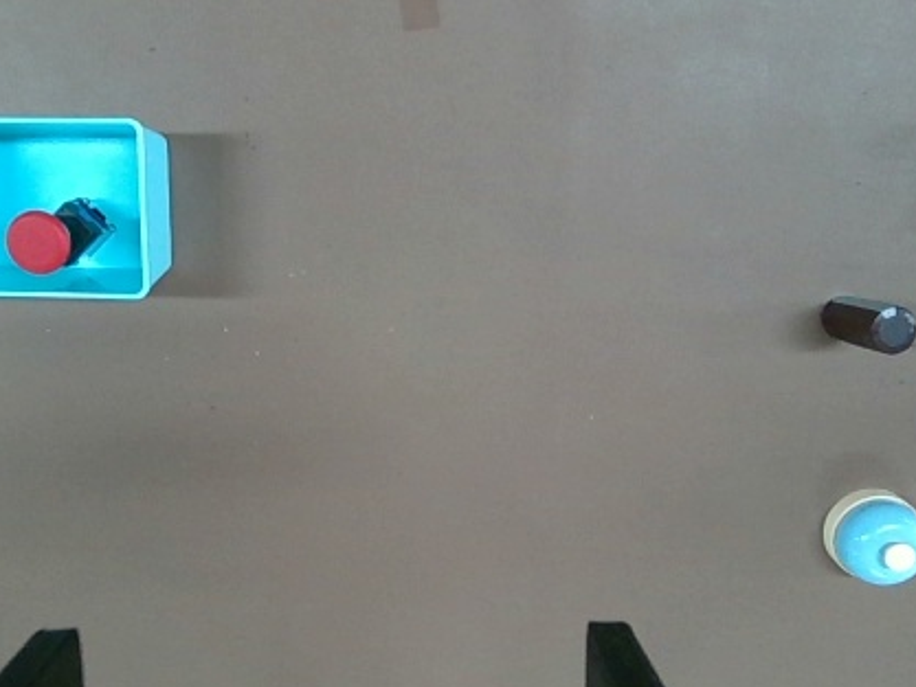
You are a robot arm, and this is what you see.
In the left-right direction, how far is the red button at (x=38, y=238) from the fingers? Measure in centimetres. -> left: 20.1
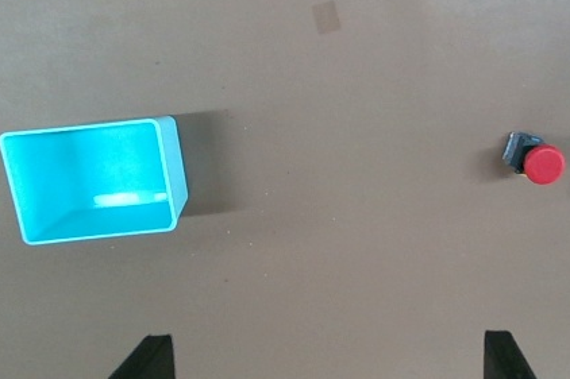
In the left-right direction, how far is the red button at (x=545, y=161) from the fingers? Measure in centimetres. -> right: 18.1
